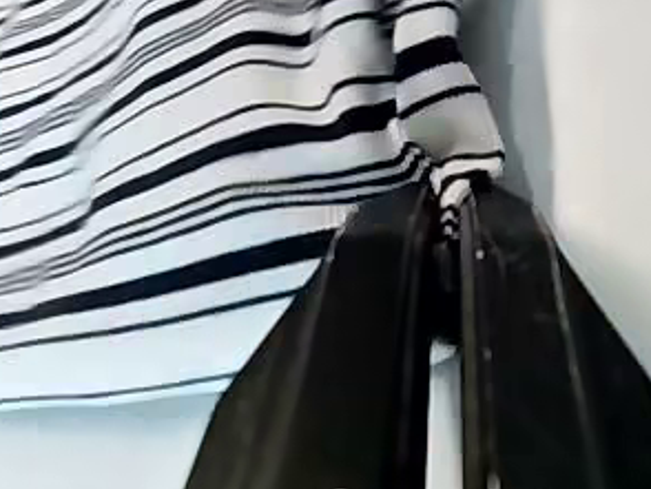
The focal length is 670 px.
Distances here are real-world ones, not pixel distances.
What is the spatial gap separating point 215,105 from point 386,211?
0.194 feet

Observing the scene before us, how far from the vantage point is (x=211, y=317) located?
0.124 metres

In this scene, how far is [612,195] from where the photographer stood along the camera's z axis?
0.093 m

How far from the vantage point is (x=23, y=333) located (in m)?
0.167

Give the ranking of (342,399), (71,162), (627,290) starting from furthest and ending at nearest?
(71,162) > (627,290) > (342,399)

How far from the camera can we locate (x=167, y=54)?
154 millimetres

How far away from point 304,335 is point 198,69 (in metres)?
0.088

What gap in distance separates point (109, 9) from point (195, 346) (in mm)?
108

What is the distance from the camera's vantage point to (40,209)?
0.585 ft

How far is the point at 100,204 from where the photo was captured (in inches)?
6.08

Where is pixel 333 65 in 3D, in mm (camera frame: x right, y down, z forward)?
(1, -31, 115)

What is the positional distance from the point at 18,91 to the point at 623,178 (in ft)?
0.594

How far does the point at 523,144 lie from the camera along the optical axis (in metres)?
0.101

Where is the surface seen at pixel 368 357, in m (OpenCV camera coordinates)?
(0.004, 0.011, 0.065)

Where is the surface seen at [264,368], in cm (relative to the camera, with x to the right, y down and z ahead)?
(-0.5, 1.2, 6.9)

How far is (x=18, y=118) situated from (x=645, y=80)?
0.174 metres

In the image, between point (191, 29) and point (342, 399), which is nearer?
point (342, 399)

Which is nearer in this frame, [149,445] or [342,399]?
[342,399]

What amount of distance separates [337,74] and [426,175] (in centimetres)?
2.5

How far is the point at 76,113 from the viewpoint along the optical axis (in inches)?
7.17

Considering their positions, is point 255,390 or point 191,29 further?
point 191,29

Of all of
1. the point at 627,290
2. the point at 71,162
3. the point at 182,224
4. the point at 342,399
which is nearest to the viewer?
the point at 342,399

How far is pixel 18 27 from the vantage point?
0.748 feet
